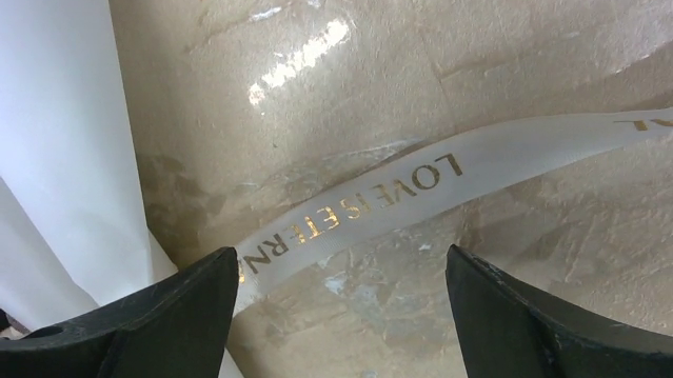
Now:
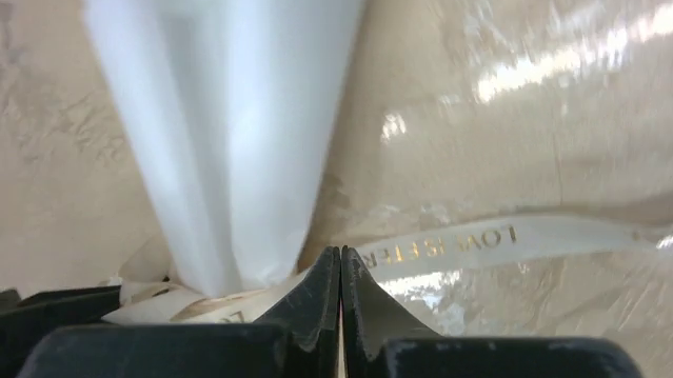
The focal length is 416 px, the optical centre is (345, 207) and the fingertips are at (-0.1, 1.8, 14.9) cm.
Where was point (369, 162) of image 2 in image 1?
[199, 129]
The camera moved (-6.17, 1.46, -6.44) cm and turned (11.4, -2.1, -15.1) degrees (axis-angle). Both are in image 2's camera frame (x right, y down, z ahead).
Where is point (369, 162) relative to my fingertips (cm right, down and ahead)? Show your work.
Same point in image 1: (199, 129)
Lens distortion: small
With the camera's turn undone = (199, 129) rotated by (-11.4, 2.1, 15.1) degrees = (233, 180)
Shift in x = 233 - 369 = -136 px
Pixels from centre = 233 - 345 = -112 px
Depth = (focal length · move right - pixels from centre · move ahead) / shift = (416 · (-6.17) - (-112) · (-6.44)) / (-136) = (-2566.72 - 721.28) / (-136) = -3288 / (-136) = 24.2 cm
Right of the camera = (x - centre x) · depth / focal length = (369 - 345) · 24.2 / 416 = 1.4 cm
Down from the camera = (y - centre y) · depth / focal length = (162 - 207) · 24.2 / 416 = -2.6 cm
From the fingertips = (right, down, depth) - fingertips = (1.4, -2.6, 24.2) - (-0.1, 1.8, 14.9) = (1.5, -4.4, 9.3) cm
If I closed now, would that point be between the fingertips? no
